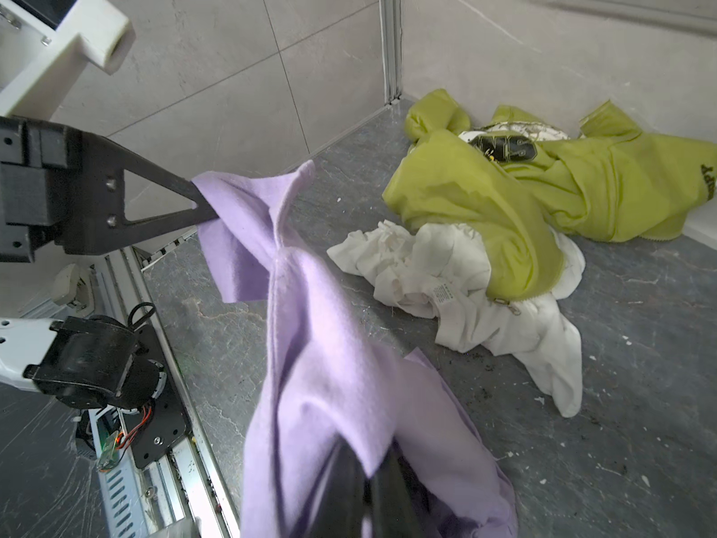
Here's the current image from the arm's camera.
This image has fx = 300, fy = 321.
(1) In terms of depth, which comes first from the camera: the spot at (294,287) or the spot at (489,232)? Use a full sentence.
Solution: Comparing the spot at (294,287) and the spot at (489,232), the smaller distance from the camera belongs to the spot at (294,287).
(2) Give me the range from the camera to the spot at (594,55). Use a full sentence.
Solution: From the lens, the spot at (594,55) is about 17.7 in away.
(3) quick check: the spot at (412,175) or the spot at (99,125) closer to cam? Use a full sentence.
Solution: Looking at the spot at (412,175) and the spot at (99,125), what sits nearer the lens is the spot at (412,175).
